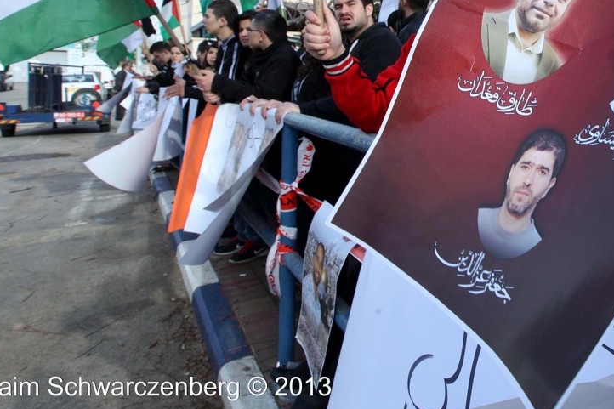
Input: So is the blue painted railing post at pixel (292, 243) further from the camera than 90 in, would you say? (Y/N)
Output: Y
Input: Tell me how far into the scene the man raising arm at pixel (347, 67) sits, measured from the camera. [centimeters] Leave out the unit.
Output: 222.3
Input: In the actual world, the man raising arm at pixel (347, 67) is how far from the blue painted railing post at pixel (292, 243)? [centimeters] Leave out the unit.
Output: 86.4
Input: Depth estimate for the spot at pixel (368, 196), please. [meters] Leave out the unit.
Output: 1.509
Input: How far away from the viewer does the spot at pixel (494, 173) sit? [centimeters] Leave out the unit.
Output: 133.8
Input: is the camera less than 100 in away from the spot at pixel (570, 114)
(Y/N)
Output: Y
